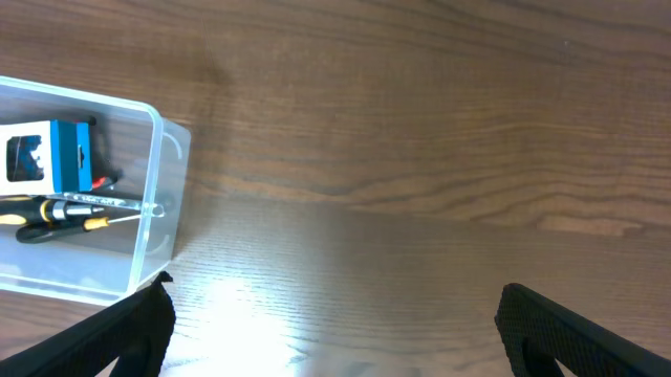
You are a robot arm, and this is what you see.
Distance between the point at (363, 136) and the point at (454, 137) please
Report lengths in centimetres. about 10.5 cm
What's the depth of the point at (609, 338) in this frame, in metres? about 0.065 m
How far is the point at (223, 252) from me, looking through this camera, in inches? about 15.7 in
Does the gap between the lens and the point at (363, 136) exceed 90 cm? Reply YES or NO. NO
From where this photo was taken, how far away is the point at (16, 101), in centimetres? about 39.5 cm
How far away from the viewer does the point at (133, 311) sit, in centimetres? about 7.7 cm
